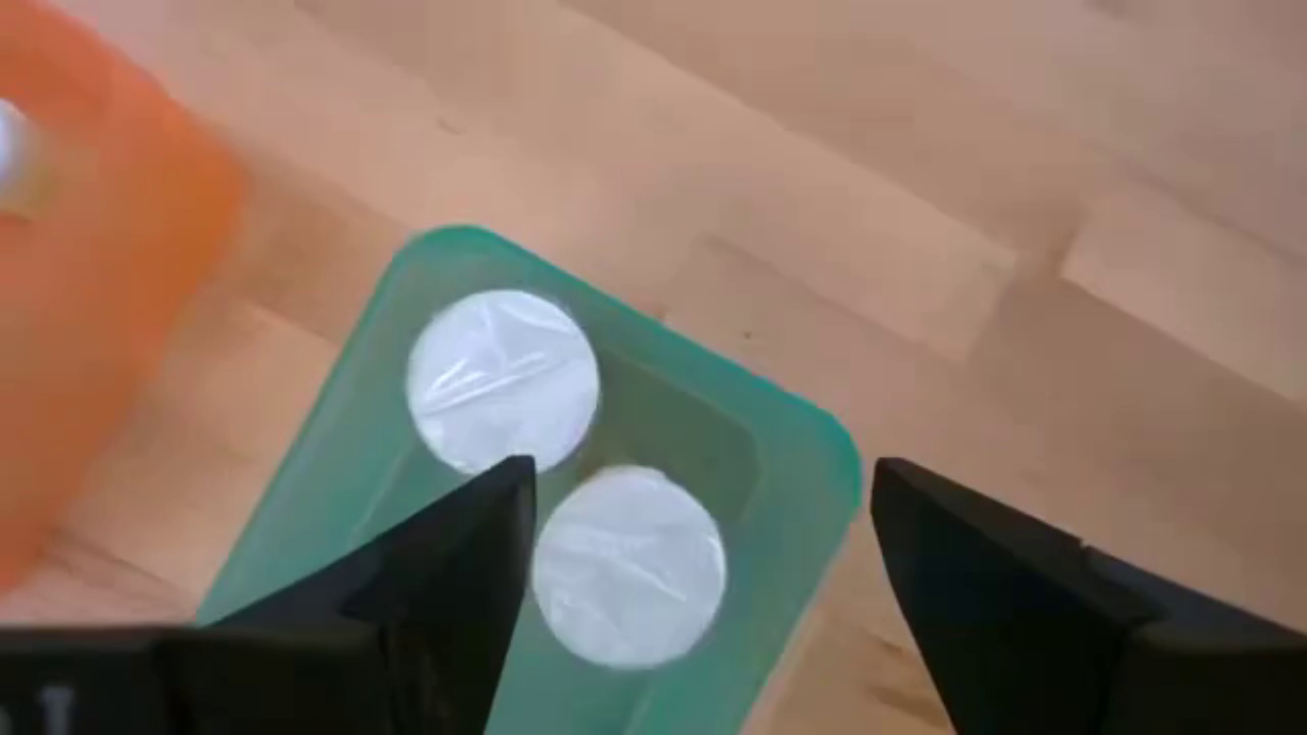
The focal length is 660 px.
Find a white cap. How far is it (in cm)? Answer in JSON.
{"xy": [627, 564], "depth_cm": 15.3}
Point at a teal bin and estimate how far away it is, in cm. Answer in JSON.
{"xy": [697, 419], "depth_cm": 22.5}
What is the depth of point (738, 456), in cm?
22.5
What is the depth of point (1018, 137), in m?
0.233
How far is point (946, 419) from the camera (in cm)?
22.7
